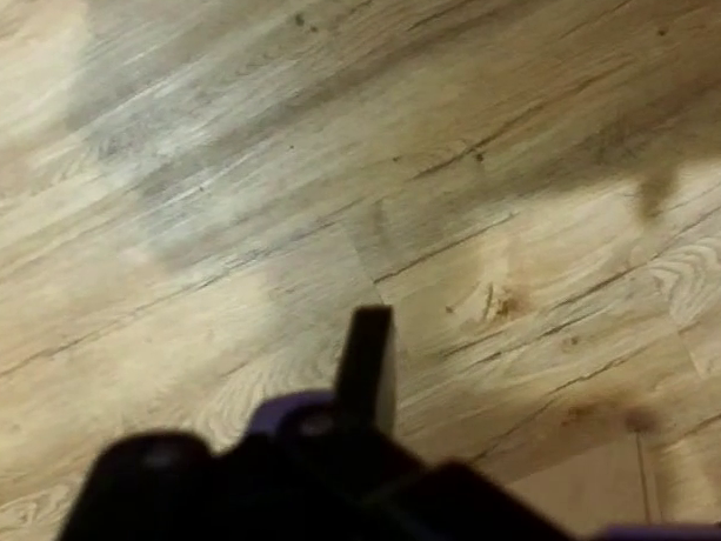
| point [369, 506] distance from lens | 10 cm. |
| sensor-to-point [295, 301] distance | 98 cm. |
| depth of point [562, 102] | 88 cm. |
